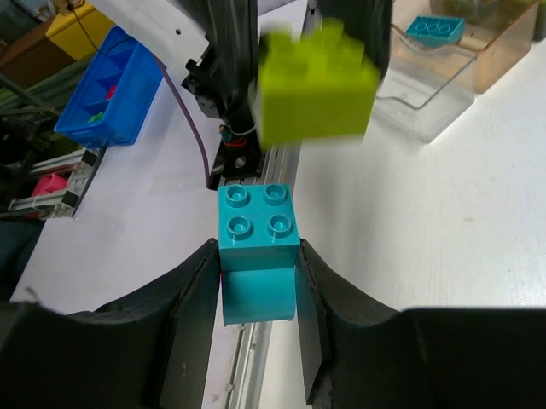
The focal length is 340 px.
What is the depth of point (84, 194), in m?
0.75
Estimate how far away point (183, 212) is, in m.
0.55
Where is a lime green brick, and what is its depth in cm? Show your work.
Position in the image: (317, 81)
Opposite edges: (258, 87), (380, 75)
Apparent size = √((380 − 258)² + (87 − 75)²) = 123 px
Real size ≈ 3.4 cm
Distance from the camera = focal length × real size / apparent size = 340 × 3.4 / 123 = 9.4 cm
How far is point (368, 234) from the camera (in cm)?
37.3
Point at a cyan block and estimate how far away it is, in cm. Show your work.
Position in the image: (432, 31)
Opposite edges: (407, 30), (463, 33)
Apparent size = √((463 − 407)² + (33 − 30)²) = 56 px
Real size ≈ 7.0 cm
Distance from the camera = focal length × real size / apparent size = 340 × 7.0 / 56 = 42.5 cm
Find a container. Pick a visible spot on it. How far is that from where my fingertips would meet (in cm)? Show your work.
Where the fingertips would meet: at (259, 246), depth ≈ 14.9 cm
Container: at (425, 77), depth ≈ 41.8 cm
Forward = object depth − fingertip depth = 41.8 − 14.9 = 26.9 cm
Right of the fingertips ≈ 19.8 cm
Down from the fingertips ≈ -18.4 cm
Distance = √(forward² + right² + down²) = √(26.9² + 19.8² + (-18.4)²) = 38.1 cm
